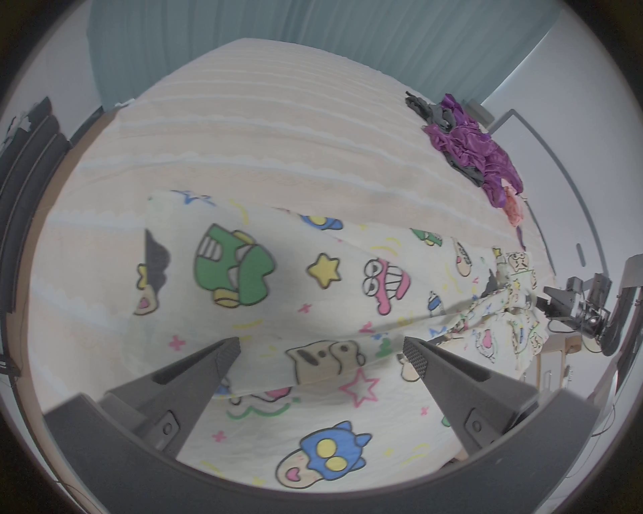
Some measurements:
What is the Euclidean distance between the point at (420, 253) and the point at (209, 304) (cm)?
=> 17.0
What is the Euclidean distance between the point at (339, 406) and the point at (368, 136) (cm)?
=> 31.4
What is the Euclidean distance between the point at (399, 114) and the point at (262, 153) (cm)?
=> 39.8
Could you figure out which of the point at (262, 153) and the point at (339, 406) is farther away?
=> point at (262, 153)
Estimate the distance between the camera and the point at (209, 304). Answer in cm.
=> 9.1
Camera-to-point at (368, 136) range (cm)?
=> 22.8
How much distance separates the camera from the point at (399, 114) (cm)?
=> 33.3
